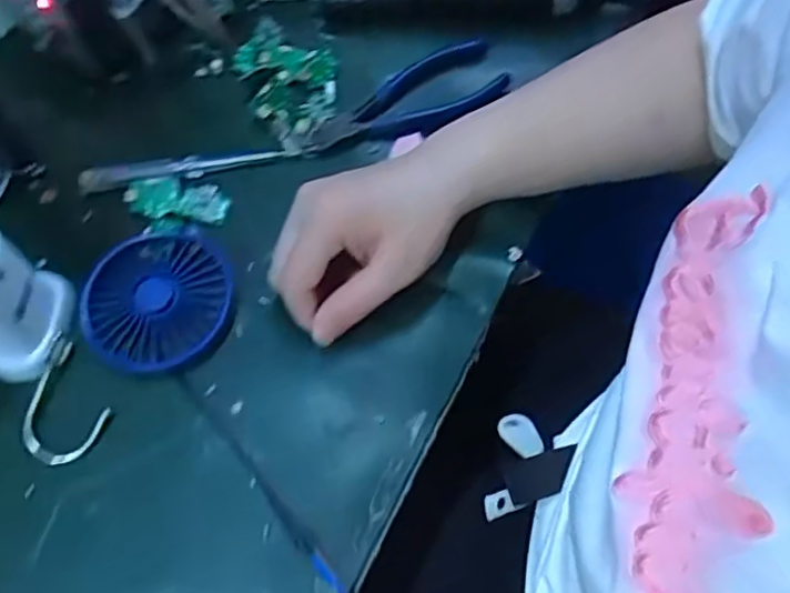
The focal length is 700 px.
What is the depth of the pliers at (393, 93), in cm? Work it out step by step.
Edge pixels: (301, 149), (485, 55)
Actual size across the line of sight ~ 14.2 cm
Size in the image = sqrt((485 - 301)**2 + (149 - 55)**2) = 207 px
Depth = focal length * actual size / size in the image = 700 * 14.2 / 207 = 48.0 cm
